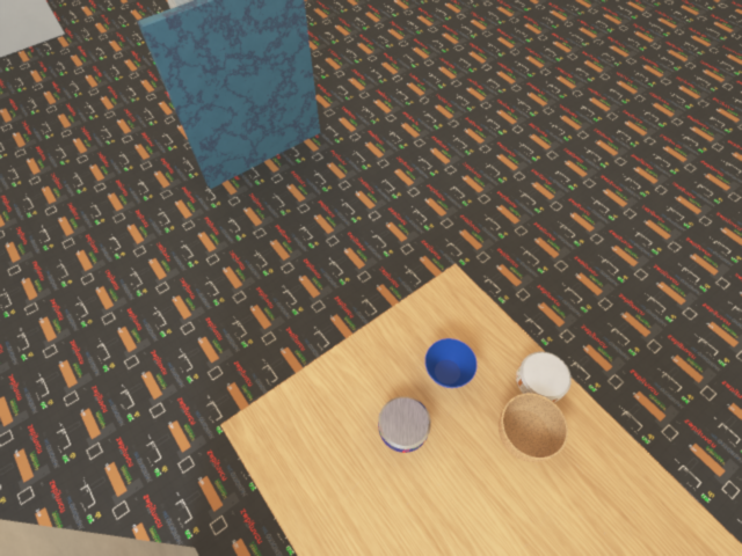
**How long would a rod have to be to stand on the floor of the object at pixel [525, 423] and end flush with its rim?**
Around 5.2cm

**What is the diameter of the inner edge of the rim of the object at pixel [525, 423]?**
Around 9.7cm

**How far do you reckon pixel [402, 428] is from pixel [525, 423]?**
Around 21.0cm

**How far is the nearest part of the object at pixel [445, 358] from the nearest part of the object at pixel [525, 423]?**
Around 6.6cm

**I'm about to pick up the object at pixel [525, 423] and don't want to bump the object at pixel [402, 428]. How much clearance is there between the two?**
Around 10.8cm

